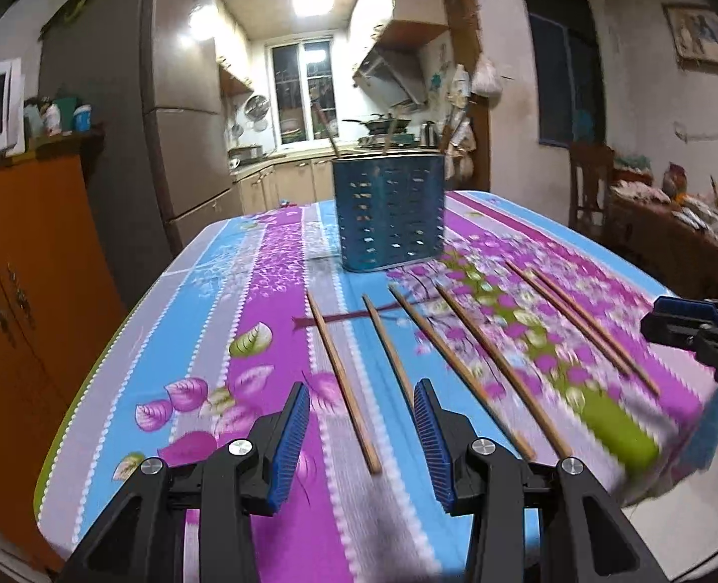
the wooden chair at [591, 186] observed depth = 154.9 centimeters.
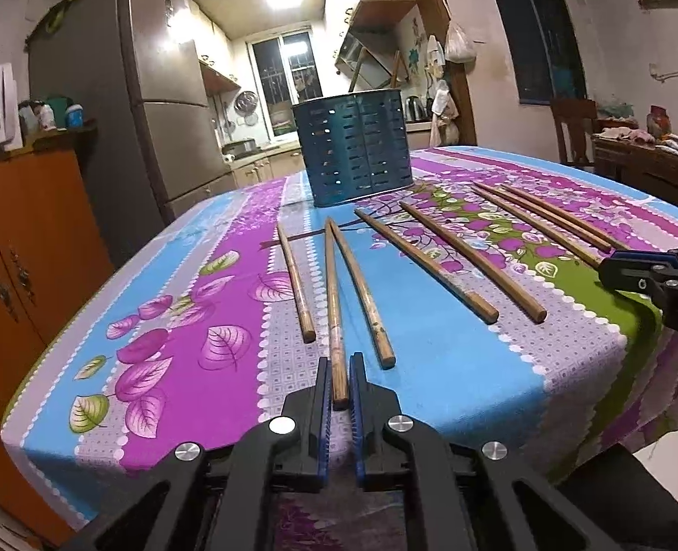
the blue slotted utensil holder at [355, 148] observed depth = 36.8 centimeters.
